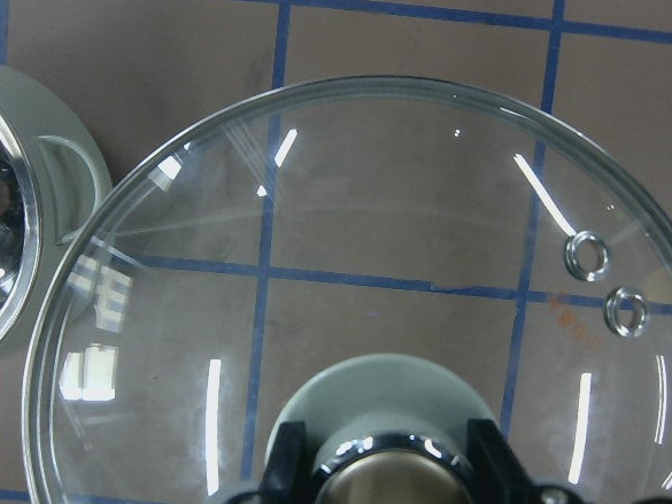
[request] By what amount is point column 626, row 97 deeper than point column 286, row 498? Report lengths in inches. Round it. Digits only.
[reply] 13
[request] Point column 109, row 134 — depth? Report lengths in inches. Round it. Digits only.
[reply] 18
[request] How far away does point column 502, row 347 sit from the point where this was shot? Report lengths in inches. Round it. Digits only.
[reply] 19
